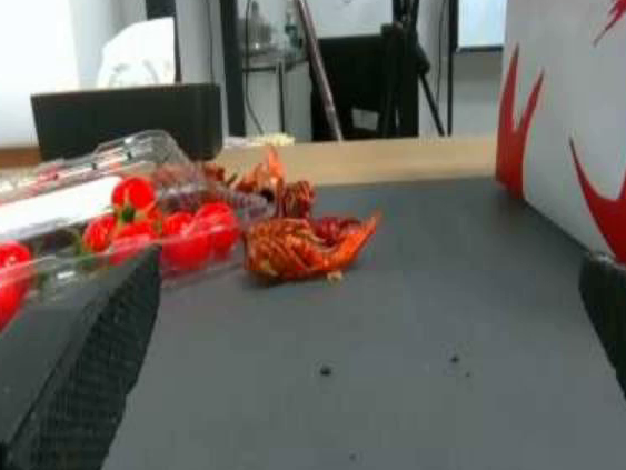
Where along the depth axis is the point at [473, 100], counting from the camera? About 274.3 centimeters from the camera.
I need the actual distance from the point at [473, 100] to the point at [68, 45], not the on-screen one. They're about 229.0 centimeters apart.
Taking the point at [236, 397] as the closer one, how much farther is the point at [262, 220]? Just about 12.3 centimeters.
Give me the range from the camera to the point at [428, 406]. It's 22.5 centimeters away.
